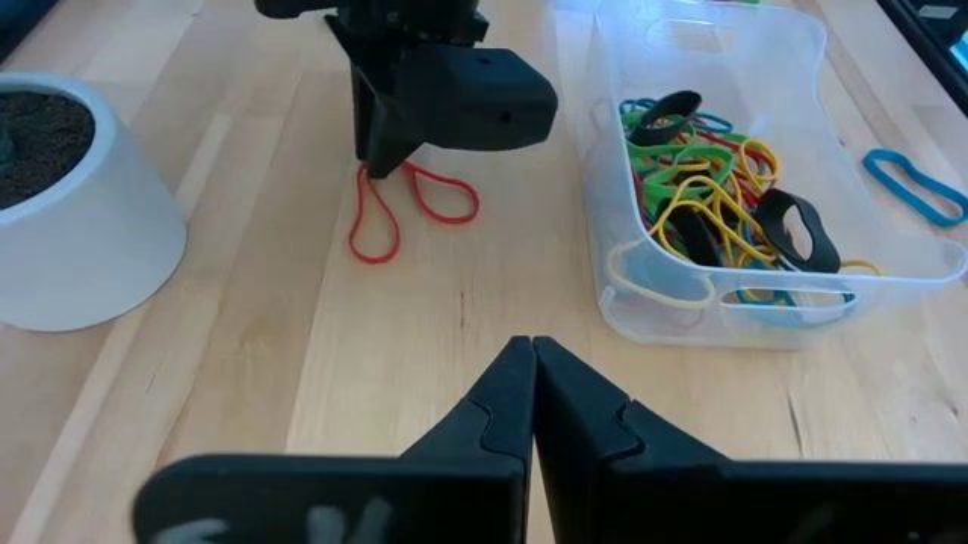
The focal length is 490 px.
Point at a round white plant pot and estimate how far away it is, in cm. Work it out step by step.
Pixel: (93, 236)
Edge pixels: (93, 89), (93, 324)
Span in pixels = 324 - 89 = 235 px
Physical span ≈ 10.8 cm
Depth = focal length · physical span / span in pixels = 490 · 10.8 / 235 = 22.5 cm
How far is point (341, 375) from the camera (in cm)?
23.0
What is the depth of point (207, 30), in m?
0.370
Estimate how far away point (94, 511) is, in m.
0.192
